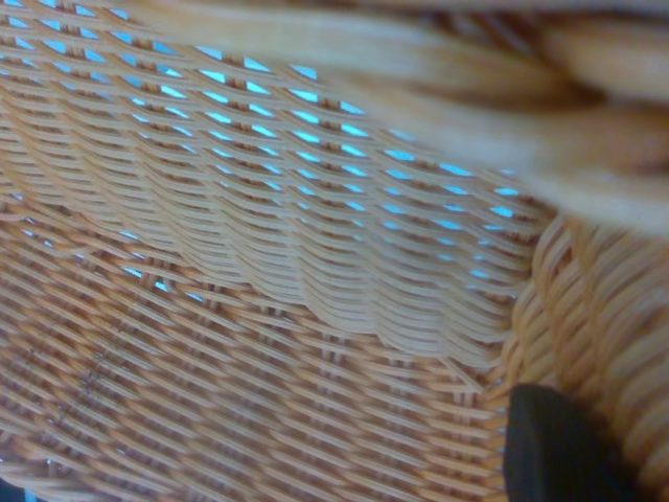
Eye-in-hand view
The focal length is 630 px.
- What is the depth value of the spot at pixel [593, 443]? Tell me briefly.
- Somewhere near 99mm.
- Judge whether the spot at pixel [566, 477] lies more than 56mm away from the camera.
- yes
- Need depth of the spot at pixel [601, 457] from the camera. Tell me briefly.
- Estimated at 95mm.
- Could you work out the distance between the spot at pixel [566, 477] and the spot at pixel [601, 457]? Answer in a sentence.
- I'd say 9mm.
